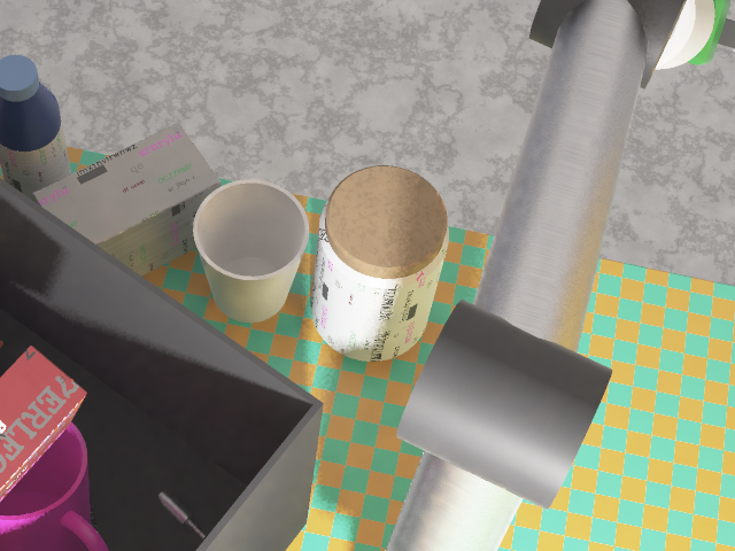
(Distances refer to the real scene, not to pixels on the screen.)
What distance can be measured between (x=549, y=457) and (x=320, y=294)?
1.397ft

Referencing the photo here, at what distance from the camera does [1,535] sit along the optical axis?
2.843 ft

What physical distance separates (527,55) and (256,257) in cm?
131.6

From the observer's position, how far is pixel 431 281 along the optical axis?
999 millimetres

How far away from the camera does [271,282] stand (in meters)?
1.019

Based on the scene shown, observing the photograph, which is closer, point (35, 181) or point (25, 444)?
point (25, 444)

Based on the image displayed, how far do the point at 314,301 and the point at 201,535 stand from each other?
0.188 m

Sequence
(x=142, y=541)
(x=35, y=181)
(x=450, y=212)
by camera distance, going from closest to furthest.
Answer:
(x=142, y=541)
(x=35, y=181)
(x=450, y=212)

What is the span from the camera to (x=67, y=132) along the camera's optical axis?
7.225 feet

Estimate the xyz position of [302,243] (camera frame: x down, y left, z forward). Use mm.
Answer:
(-22, 46, 1023)

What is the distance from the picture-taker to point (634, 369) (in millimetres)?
1101

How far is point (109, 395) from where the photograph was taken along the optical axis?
1.054 meters

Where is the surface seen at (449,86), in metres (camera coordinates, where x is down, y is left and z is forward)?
(-0.298, -0.130, 2.299)

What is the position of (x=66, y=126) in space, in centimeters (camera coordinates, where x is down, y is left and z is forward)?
(-22.5, 45.5, 220.7)

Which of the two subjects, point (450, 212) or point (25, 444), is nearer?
point (25, 444)

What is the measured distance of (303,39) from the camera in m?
2.318

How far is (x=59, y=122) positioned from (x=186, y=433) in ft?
0.790

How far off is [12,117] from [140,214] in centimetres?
11.1

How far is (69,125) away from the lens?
7.245 feet

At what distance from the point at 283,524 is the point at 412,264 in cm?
18.9

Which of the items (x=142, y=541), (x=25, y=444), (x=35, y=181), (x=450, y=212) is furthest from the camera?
(x=450, y=212)

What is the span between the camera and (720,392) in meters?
1.098
